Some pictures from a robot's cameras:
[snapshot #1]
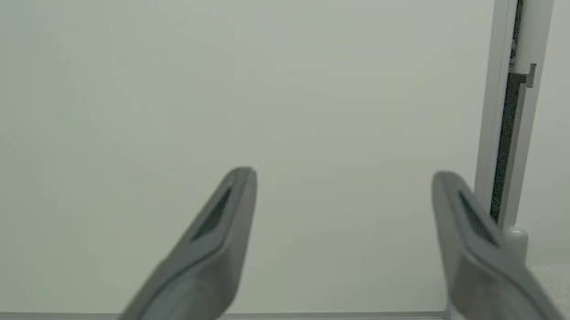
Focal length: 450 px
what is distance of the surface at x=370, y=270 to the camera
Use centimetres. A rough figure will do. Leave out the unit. 73
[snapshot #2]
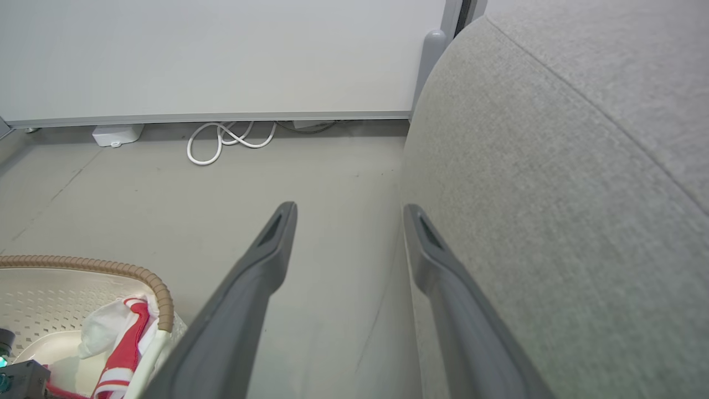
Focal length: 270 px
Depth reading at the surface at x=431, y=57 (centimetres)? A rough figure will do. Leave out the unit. 52
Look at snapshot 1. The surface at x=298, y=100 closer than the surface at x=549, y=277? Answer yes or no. No.
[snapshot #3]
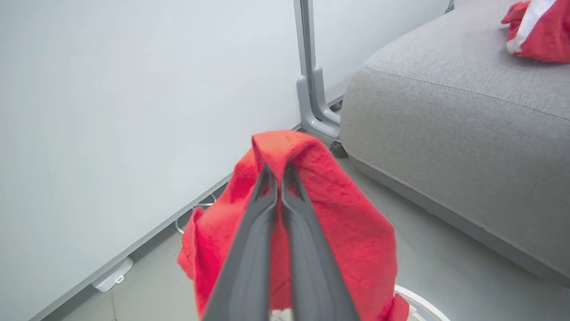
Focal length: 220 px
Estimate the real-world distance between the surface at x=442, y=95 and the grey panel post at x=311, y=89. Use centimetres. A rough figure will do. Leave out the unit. 46
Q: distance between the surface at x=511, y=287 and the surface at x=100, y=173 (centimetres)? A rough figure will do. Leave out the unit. 83
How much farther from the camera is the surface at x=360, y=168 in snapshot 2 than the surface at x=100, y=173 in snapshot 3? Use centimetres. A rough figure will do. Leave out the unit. 17
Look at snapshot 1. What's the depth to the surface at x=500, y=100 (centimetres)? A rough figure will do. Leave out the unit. 60
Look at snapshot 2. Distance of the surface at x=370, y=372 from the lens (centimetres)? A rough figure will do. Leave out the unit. 33
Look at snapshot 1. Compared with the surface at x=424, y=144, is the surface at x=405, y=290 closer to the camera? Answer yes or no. No.
